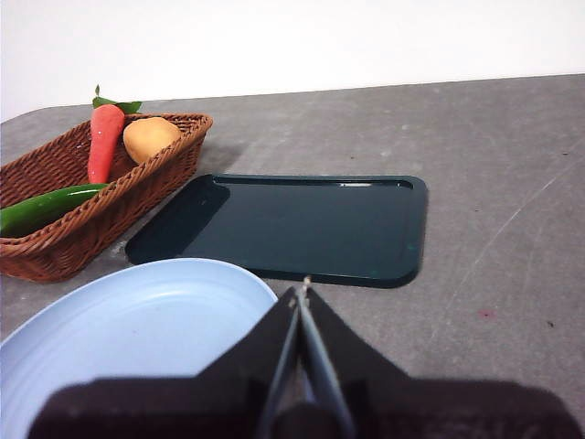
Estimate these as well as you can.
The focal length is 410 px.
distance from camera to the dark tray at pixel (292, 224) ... 15.1 inches
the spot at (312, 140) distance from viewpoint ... 21.8 inches
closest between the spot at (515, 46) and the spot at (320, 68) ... The spot at (515, 46)
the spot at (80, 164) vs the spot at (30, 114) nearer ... The spot at (80, 164)
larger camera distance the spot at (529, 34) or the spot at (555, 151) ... The spot at (529, 34)
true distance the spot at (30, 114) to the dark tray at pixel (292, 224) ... 31.4 inches
